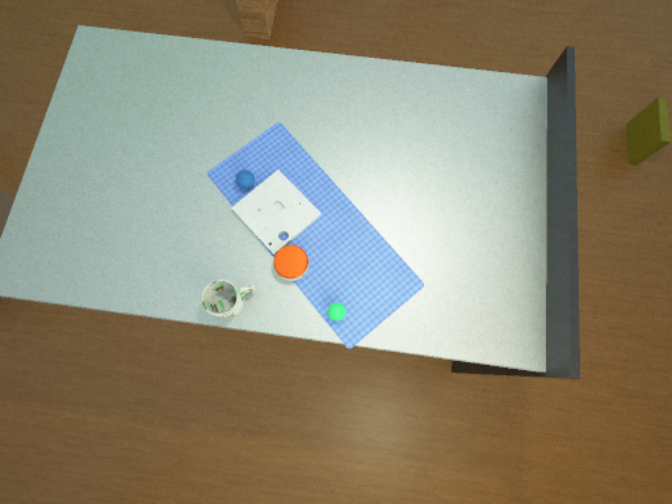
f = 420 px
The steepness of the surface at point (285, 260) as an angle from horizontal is 0°.
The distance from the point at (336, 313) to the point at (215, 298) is 30 centimeters.
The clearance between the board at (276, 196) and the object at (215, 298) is 9 centimeters.
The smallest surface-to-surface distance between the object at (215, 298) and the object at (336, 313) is 18 centimeters.
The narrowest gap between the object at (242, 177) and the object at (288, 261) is 19 centimeters.
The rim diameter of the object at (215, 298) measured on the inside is 8 centimeters.
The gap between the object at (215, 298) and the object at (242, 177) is 25 centimeters.
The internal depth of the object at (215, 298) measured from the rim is 7 centimeters.
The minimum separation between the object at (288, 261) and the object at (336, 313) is 10 centimeters.
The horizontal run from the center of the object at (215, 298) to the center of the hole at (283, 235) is 21 centimeters.
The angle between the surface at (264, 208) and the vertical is 89°.
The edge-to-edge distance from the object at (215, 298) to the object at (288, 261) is 6 centimeters.
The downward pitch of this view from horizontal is 75°.
